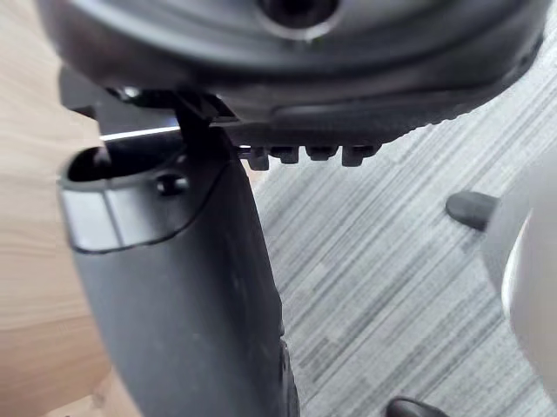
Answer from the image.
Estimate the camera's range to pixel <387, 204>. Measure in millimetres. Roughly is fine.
571
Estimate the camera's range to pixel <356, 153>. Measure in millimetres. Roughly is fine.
106
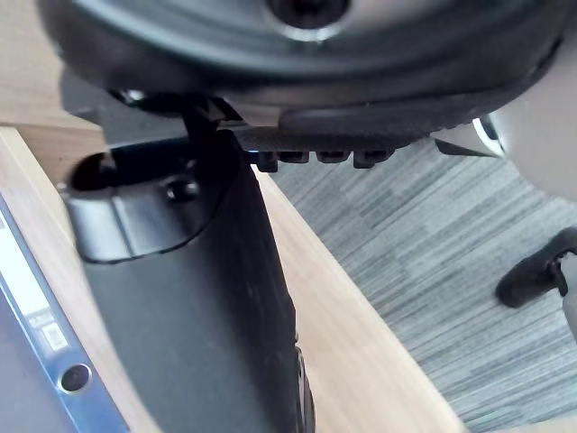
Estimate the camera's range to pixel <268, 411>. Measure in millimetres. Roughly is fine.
63
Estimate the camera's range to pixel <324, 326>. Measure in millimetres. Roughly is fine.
624
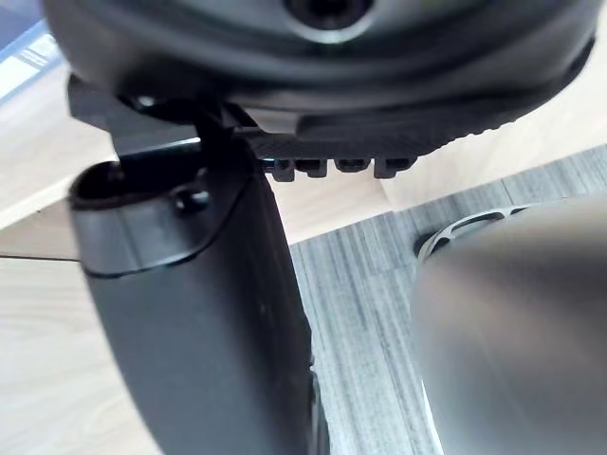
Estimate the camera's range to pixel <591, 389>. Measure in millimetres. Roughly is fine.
79
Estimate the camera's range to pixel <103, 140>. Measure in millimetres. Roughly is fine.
248
